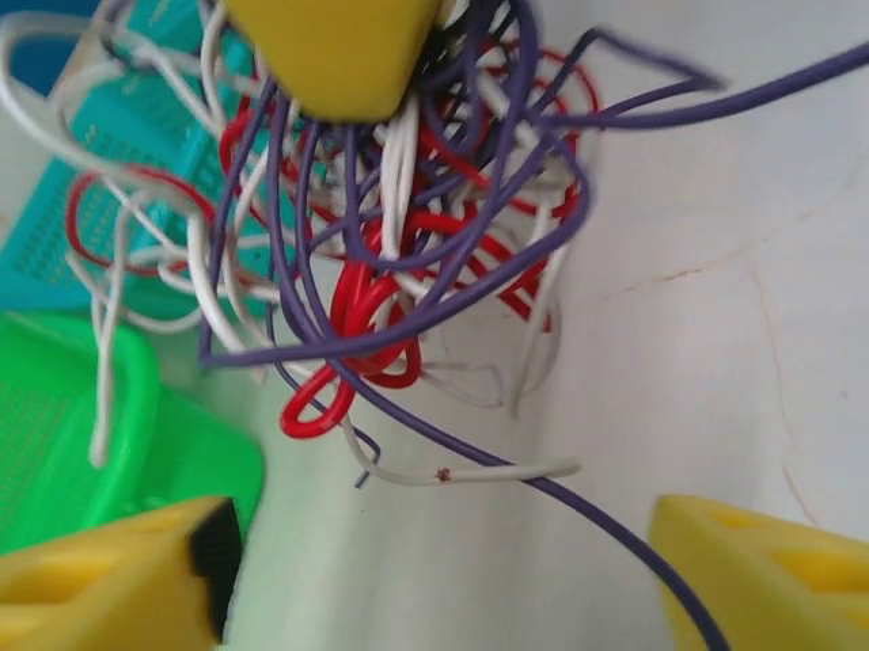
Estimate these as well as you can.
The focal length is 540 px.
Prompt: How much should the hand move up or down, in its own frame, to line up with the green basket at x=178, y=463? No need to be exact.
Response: Down: 9 cm

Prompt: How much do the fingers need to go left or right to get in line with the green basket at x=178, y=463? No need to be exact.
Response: Left: 12 cm

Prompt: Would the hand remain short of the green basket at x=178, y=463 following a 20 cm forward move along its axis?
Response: No

